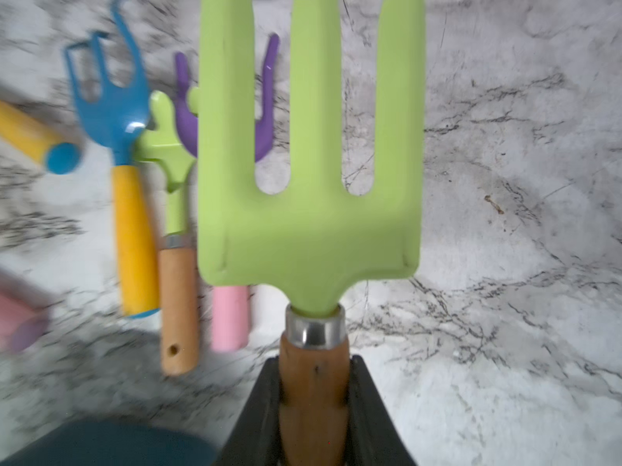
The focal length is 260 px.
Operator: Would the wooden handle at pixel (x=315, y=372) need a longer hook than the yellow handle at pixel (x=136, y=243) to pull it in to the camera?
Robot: No.
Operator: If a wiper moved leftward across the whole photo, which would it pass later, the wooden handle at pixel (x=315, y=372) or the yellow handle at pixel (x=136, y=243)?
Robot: The yellow handle.
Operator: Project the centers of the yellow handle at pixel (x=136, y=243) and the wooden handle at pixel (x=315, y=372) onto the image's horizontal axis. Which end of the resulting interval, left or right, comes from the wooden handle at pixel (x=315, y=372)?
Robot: Right.
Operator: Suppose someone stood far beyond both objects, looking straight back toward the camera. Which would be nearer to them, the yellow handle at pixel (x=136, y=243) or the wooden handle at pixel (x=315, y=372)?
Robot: The yellow handle.
